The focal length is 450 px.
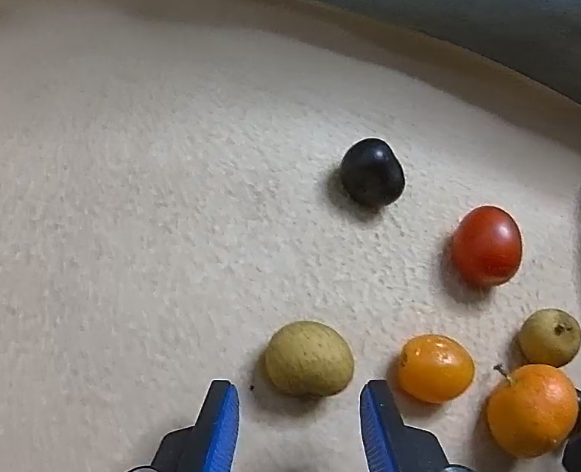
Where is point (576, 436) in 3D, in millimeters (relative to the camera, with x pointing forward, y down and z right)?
(110, 60, 89)

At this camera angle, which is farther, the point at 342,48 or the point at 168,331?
the point at 342,48

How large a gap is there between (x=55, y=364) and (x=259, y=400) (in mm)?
67

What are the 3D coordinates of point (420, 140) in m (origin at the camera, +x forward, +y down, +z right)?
(0.208, -0.047, 0.062)

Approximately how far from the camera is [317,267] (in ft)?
0.541

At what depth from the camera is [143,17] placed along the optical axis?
192 mm

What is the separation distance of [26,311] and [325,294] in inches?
4.10

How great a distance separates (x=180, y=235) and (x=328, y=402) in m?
0.077

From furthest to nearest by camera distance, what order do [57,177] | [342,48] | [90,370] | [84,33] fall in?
[342,48], [84,33], [57,177], [90,370]

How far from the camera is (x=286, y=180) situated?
0.177m

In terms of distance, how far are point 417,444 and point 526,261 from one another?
0.144 metres

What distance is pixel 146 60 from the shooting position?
0.598 feet

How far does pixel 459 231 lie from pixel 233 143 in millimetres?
98

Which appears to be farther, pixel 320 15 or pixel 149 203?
pixel 320 15

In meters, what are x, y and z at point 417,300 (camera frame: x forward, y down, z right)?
(0.171, 0.025, 0.050)

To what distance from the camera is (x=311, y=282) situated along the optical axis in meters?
0.162

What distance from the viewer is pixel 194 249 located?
15.4 centimetres

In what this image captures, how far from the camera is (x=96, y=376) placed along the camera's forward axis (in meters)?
0.127

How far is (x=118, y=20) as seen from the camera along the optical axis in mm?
188

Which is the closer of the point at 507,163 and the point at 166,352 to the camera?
the point at 166,352

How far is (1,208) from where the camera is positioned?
138 millimetres

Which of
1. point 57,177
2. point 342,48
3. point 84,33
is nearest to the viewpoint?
point 57,177

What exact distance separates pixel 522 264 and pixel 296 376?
0.129 m
